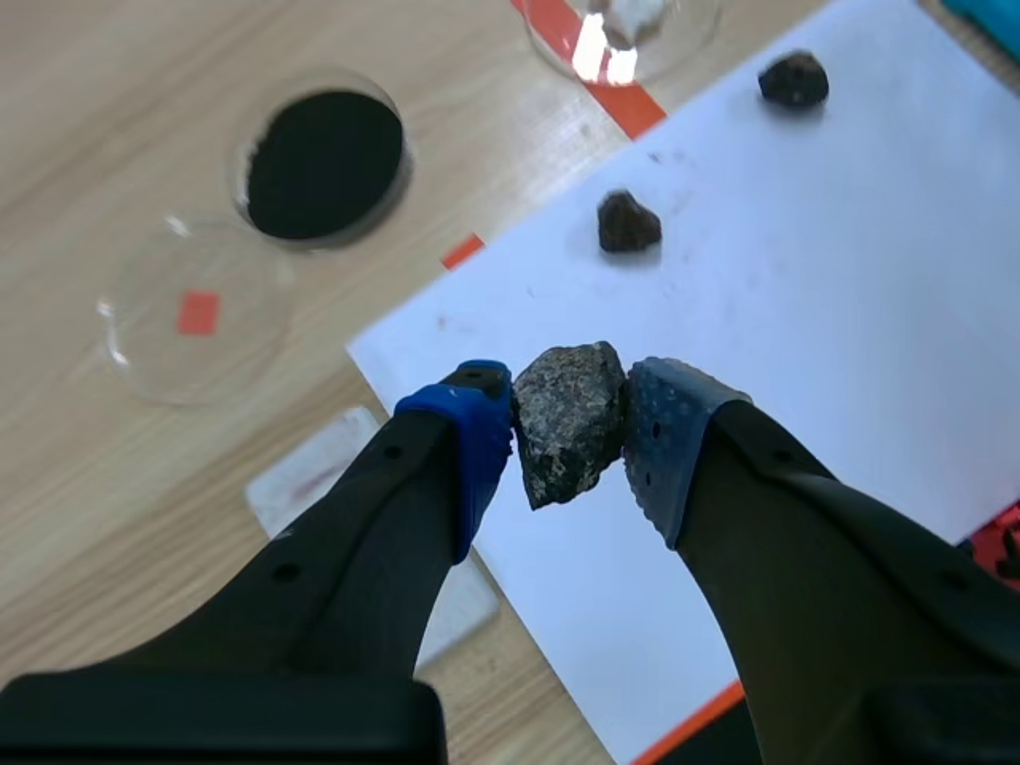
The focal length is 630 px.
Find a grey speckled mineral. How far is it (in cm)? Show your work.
Position in the image: (568, 411)
Opposite edges: (564, 347), (581, 492)
Span in the image = sqrt((581 - 564)^2 + (492 - 347)^2) = 146 px
Actual span ≈ 3.4 cm
Distance from the camera = focal length * actual span / span in the image = 630 * 3.4 / 146 = 14.7 cm
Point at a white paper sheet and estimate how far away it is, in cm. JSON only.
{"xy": [797, 302], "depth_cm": 25.7}
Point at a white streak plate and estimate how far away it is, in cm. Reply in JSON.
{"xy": [313, 469], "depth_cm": 25.8}
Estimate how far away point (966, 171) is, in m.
0.26
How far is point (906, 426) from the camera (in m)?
0.24
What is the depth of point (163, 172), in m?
0.31
